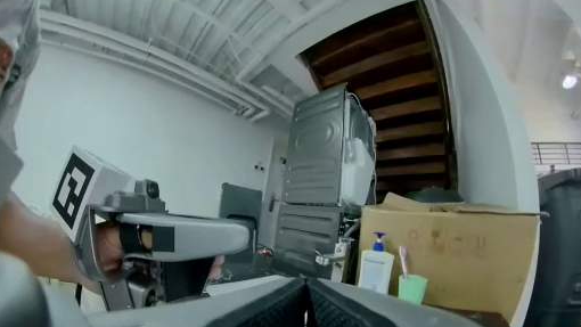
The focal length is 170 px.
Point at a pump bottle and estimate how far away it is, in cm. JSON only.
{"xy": [375, 268], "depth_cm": 43.9}
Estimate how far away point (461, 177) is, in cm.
170.5
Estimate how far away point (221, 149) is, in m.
2.426
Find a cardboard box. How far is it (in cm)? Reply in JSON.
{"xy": [456, 240], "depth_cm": 36.1}
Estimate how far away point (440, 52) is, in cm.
116.0
